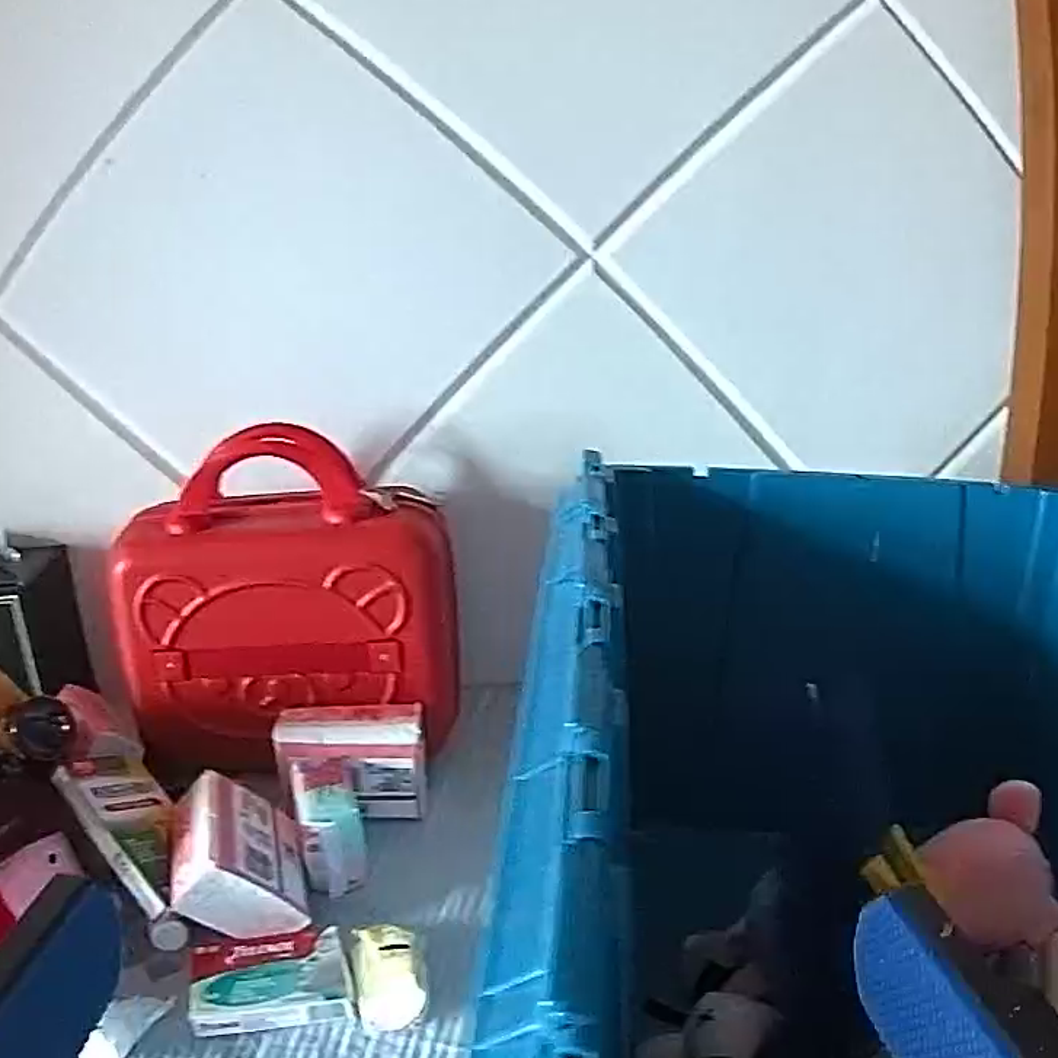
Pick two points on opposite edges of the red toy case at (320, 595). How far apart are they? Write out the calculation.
Actual span ≈ 28.4 cm
Opposite edges: (108, 599), (457, 593)
Span in the image = √((457 - 108)² + (599 - 593)²) = 349 px
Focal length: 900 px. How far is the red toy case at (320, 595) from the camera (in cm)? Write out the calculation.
Depth = focal length × actual span / span in the image = 900 × 28.4 / 349 = 73.2 cm
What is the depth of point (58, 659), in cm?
81.9
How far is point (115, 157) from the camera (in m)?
0.687
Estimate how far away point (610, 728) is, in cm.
27.9
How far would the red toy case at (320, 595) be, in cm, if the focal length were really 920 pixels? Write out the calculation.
Depth = focal length × actual span / span in the image = 920 × 28.4 / 349 = 74.9 cm
